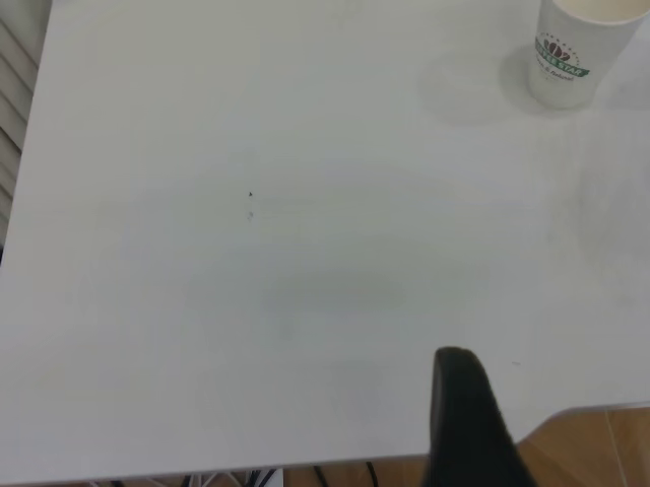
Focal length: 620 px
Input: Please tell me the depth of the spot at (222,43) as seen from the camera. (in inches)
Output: 25 in.
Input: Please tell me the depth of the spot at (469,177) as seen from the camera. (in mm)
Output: 558 mm.
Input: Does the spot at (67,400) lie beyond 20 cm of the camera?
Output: Yes.
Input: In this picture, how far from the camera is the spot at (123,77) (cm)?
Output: 63 cm.
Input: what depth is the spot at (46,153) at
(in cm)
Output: 60 cm.
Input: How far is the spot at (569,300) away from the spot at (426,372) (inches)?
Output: 5 in.
